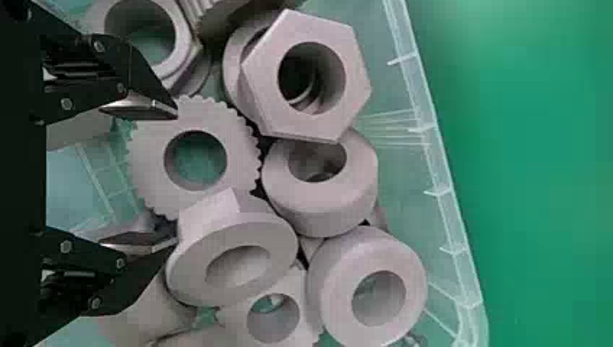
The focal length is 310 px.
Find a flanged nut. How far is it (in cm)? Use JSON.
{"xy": [320, 46], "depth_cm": 22.2}
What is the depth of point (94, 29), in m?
0.219
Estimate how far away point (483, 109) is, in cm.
39.0
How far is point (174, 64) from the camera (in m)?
0.239
